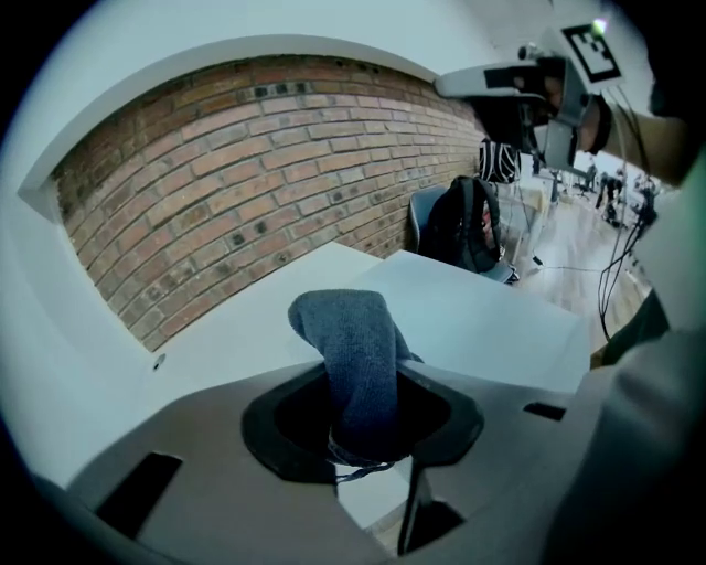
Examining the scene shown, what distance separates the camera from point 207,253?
1.275 ft

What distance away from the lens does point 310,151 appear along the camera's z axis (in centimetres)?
45.6

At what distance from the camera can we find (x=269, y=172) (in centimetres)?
41.5

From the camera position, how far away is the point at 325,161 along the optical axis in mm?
499

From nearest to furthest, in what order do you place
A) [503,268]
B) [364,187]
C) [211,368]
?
[211,368], [364,187], [503,268]

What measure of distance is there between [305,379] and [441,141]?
1.299m

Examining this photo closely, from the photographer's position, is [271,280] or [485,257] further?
[485,257]

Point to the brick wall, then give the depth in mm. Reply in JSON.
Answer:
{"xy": [254, 187], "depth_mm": 406}

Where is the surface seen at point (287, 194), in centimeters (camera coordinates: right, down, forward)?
(-22.2, -27.7, 47.2)

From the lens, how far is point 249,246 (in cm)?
46.1

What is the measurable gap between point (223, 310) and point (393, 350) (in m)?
0.547

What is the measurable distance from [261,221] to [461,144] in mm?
1470

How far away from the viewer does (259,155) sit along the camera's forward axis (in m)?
0.377

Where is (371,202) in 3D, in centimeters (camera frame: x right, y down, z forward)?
(6.0, -33.9, 67.2)

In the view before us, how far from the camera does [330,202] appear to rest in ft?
1.861

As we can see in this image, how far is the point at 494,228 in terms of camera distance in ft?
2.109

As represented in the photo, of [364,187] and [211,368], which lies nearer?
[211,368]

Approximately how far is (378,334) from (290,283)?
434 millimetres
